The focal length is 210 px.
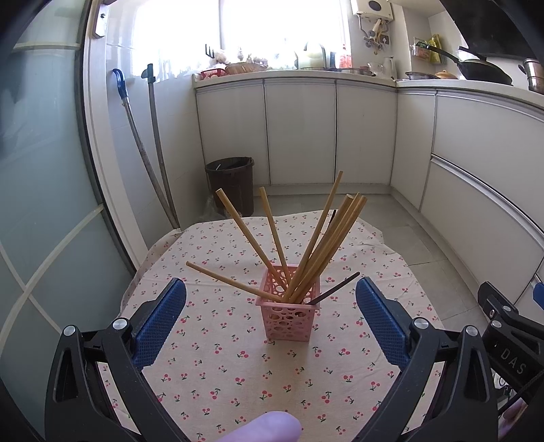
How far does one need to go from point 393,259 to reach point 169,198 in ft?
2.358

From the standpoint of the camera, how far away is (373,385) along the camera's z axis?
19.9 centimetres

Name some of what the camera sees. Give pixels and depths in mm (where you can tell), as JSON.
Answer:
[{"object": "dark waste bin", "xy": [231, 184], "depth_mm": 992}, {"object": "cherry-print cloth-covered table", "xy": [238, 374], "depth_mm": 238}, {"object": "small square holder", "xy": [288, 308], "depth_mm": 232}, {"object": "thin dark stick", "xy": [335, 288]}, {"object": "tan wooden chopsticks", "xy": [320, 245]}]

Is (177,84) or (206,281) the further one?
(177,84)

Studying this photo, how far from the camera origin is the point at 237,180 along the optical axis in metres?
0.987

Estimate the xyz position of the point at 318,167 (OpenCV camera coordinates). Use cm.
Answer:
(27.7, -33.1, 121.6)

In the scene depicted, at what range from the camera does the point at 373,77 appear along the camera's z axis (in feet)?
2.904

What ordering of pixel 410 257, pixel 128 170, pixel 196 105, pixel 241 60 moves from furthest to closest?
pixel 241 60 → pixel 196 105 → pixel 410 257 → pixel 128 170

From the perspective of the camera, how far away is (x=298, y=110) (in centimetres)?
104.2

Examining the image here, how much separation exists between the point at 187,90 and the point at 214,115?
22.5 centimetres

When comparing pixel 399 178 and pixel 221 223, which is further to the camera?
pixel 399 178

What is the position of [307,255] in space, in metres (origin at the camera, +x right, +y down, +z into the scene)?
(0.041, 0.039, 0.240)

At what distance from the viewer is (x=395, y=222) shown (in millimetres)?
1009

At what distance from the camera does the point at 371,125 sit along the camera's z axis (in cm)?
105.2

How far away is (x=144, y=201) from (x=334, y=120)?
1.037 meters

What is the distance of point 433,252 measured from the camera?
2.510 feet

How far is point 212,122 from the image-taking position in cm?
108.8

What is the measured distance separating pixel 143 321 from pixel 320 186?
1304 millimetres
